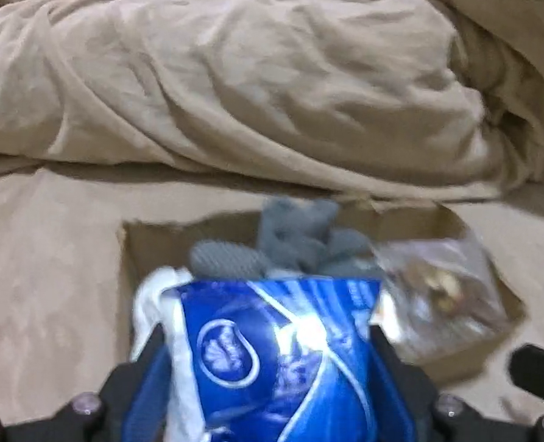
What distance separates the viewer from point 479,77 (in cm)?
39.8

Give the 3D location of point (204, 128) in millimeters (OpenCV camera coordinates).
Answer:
(-64, -89, 346)

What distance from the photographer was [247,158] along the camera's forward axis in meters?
0.360

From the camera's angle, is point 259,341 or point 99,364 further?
point 99,364

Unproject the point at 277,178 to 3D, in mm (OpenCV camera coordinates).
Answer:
(6, -43, 374)

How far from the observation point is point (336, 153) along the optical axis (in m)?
0.369

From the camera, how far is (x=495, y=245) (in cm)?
36.6

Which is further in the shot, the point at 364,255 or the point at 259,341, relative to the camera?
the point at 364,255

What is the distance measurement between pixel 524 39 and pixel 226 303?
0.445 metres

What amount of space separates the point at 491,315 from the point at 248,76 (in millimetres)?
287

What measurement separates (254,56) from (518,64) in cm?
32.6

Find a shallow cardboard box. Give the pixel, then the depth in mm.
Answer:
[458, 364], 204 mm

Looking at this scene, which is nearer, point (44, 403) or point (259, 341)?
point (259, 341)

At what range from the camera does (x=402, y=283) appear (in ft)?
0.712

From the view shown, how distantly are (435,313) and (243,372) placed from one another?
160 millimetres

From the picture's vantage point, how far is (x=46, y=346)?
218mm

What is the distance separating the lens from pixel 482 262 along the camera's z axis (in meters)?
0.215

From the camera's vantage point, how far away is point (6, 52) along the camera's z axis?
1.003 feet
